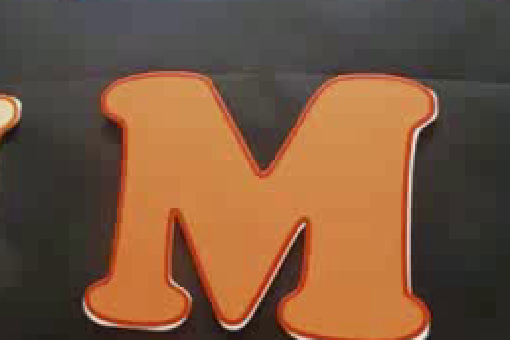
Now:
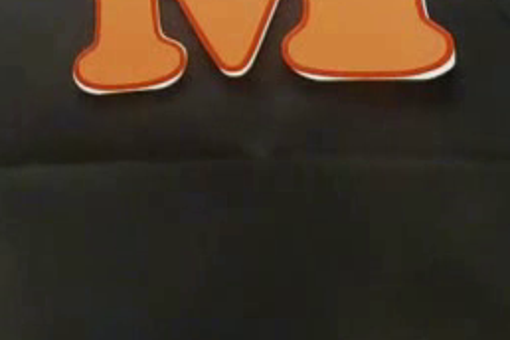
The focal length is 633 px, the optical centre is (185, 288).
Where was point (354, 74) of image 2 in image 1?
[338, 339]
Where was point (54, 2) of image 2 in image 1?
[73, 220]
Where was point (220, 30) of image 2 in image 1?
[225, 284]
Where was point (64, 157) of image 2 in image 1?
out of view
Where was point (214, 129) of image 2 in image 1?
out of view
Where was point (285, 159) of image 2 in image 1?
out of view
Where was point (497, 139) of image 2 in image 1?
out of view
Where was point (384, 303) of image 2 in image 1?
out of view
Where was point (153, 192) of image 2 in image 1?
out of view
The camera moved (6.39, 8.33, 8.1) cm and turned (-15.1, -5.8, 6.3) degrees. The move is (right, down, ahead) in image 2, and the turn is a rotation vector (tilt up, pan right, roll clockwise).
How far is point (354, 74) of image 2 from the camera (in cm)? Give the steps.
Same point in image 1: (338, 339)
Lens distortion: too large to triangulate
Estimated depth ≈ 52.9 cm
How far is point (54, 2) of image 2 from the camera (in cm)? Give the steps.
Same point in image 1: (73, 220)
Lens distortion: too large to triangulate
Estimated depth ≈ 62.4 cm
